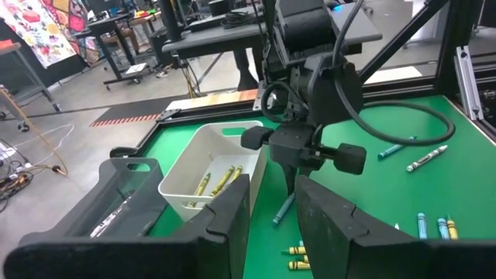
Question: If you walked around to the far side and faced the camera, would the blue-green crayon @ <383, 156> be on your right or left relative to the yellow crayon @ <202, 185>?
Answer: left

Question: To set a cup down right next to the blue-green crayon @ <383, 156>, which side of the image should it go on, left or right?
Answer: right

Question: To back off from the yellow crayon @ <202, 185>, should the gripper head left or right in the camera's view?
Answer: right

